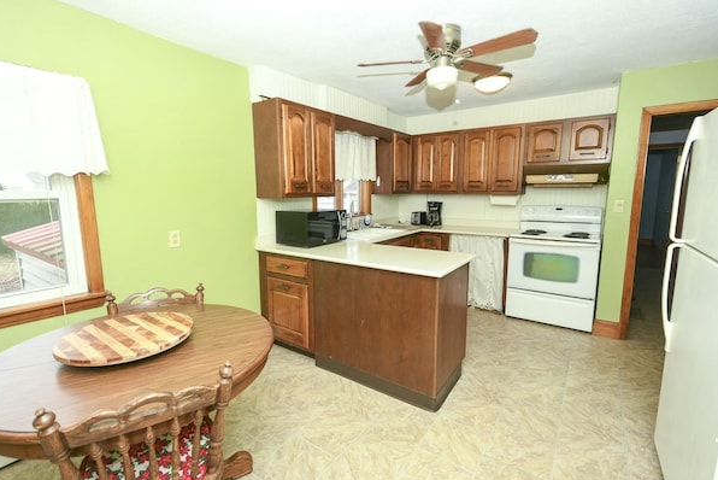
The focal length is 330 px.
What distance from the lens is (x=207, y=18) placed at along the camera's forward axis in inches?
77.5

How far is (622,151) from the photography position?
9.46ft

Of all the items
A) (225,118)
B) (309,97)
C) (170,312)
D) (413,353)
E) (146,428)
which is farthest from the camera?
(309,97)

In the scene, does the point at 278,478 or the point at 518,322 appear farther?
the point at 518,322

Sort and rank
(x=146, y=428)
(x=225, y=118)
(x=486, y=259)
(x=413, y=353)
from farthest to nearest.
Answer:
(x=486, y=259) > (x=225, y=118) > (x=413, y=353) > (x=146, y=428)

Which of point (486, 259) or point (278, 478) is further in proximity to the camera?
point (486, 259)

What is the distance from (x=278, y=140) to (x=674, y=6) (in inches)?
102

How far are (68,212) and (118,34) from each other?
1129 millimetres

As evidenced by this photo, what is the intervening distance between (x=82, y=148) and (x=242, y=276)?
141 cm

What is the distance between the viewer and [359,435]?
1.88 m

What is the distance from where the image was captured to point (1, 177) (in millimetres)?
1707

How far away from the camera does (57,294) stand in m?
1.91

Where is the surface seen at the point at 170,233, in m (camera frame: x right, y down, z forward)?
(-1.34, -0.05, 2.33)

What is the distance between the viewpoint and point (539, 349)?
113 inches

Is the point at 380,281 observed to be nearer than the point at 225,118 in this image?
Yes

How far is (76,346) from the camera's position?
1.24 m

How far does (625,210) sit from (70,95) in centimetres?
416

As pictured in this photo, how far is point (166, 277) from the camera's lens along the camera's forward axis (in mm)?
2337

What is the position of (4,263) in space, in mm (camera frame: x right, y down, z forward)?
(-1902, 126, 1762)

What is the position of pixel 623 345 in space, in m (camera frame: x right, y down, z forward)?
(2.38, 0.95, 2.93)

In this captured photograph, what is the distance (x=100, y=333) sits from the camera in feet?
4.48

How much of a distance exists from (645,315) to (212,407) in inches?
177

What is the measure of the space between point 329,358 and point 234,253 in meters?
1.17
